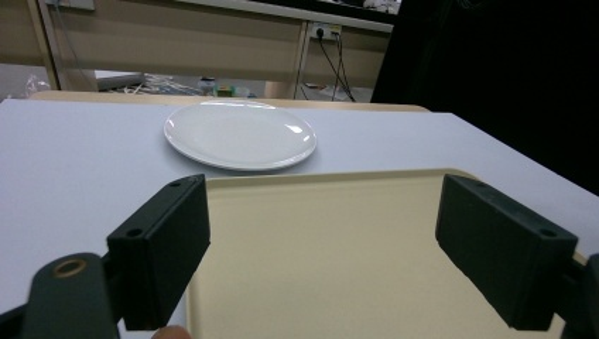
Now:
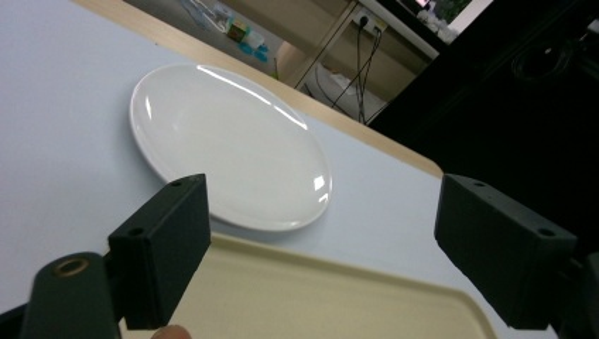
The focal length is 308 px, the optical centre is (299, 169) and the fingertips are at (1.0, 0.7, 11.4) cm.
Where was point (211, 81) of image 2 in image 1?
[211, 107]
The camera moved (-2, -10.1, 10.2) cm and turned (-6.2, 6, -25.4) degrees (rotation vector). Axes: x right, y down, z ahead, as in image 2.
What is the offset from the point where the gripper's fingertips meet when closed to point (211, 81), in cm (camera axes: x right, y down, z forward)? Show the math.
Same point in image 1: (211, 107)
Lens distortion: small
With the camera's turn undone = (211, 107) rotated by (6.2, -6, 25.4) degrees = (218, 28)
Shift in y = 28 - 81 = -53 px
Pixels from centre = 28 - 169 = -141 px
Depth = (focal length * move down - pixels from centre * move ahead) / shift = (308 * (-10.1) - (-141) * 10.2) / (-53) = (-3110.8 - (-1438.2)) / (-53) = -1672.6 / (-53) = 31.6 cm
Right of the camera = (x - centre x) * depth / focal length = (211 - 299) * 31.6 / 308 = -9.0 cm
Down from the camera = (y - centre y) * depth / focal length = (81 - 169) * 31.6 / 308 = -9.0 cm
Offset = (right, down, depth) - fingertips = (-9.0, -9.0, 31.6) - (1.0, 0.7, 11.4) = (-10.0, -9.7, 20.2) cm
Between the fingers? no
